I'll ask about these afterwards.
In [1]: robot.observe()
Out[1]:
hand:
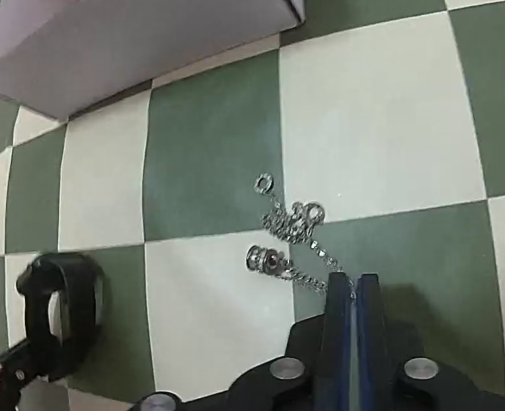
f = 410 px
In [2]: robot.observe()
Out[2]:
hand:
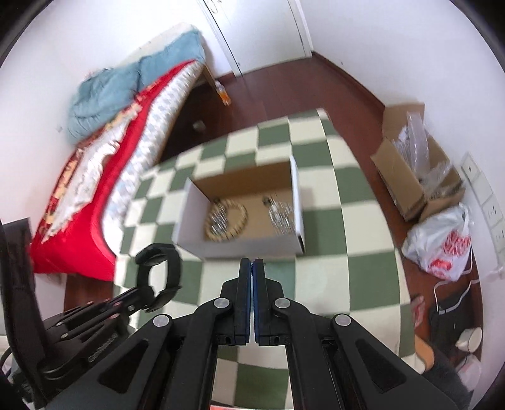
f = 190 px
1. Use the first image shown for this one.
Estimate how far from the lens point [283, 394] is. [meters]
The camera is 0.077 metres from point [283, 394].
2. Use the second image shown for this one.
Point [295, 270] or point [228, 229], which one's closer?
That would be point [295, 270].
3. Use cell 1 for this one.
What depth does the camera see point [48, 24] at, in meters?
Its depth is about 0.158 metres.
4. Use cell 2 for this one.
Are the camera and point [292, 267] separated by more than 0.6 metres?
no
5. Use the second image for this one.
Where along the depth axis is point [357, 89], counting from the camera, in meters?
About 1.081 metres.
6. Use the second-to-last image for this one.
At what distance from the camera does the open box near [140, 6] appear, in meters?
Approximately 0.155 metres.
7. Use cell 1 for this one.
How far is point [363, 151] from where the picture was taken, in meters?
Looks like 0.151 metres.
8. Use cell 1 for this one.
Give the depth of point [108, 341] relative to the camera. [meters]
It's roughly 0.203 metres from the lens.
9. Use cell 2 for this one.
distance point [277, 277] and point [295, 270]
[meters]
0.028 metres or so.
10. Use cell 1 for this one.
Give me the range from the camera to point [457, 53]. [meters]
0.139 metres, roughly.
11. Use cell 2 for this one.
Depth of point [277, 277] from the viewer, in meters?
Depth: 0.270 metres.
